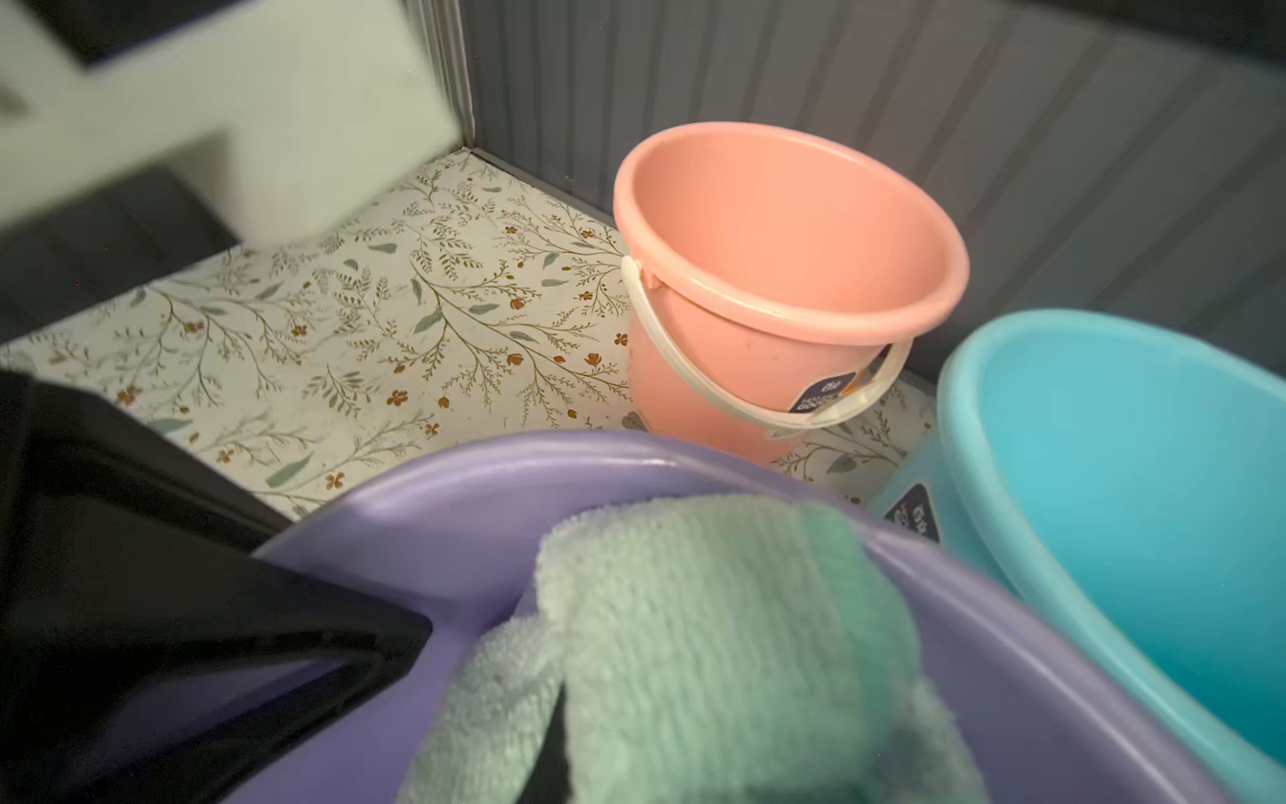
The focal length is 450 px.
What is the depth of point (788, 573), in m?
0.07
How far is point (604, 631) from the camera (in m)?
0.07
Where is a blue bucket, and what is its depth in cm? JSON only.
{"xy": [1096, 478], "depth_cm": 27.5}
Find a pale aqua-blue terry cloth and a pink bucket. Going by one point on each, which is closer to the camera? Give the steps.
Pale aqua-blue terry cloth: at (721, 632), depth ≈ 6.5 cm
Pink bucket: at (797, 260), depth ≈ 42.2 cm
Comparison: 6.5 < 42.2
Closer to the camera: pale aqua-blue terry cloth
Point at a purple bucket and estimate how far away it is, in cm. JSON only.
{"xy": [431, 537], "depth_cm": 9.4}
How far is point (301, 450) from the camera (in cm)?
35.2
